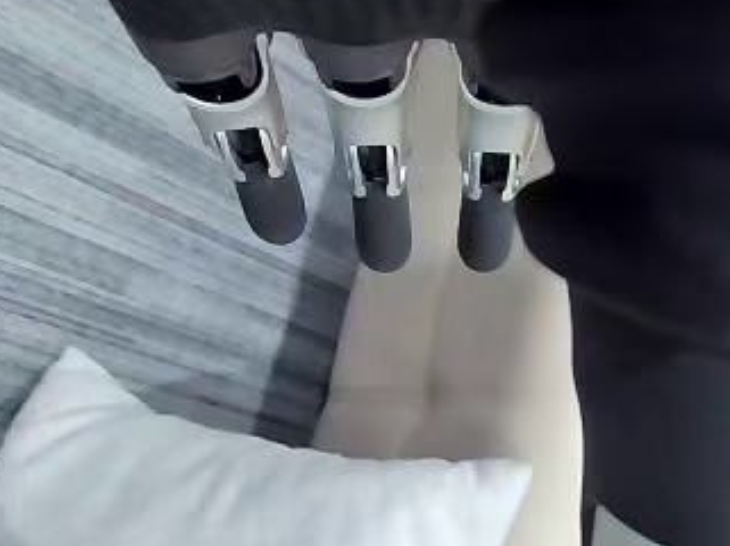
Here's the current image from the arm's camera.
> What is the distance between the camera and point (x=19, y=151)? No need to be exact.
Roughly 23 inches
> Which one is less deep in the scene, point (x=358, y=476) or point (x=60, y=112)?
Point (x=358, y=476)
> Ranking point (x=212, y=137) and point (x=601, y=474) by distance from the camera, which comes out farther?
Point (x=212, y=137)
> I want the one farther from the camera, point (x=117, y=403) or point (x=278, y=528).
Point (x=117, y=403)
> Point (x=601, y=474) from point (x=358, y=476), distance? No need to be exact.
Roughly 14 inches
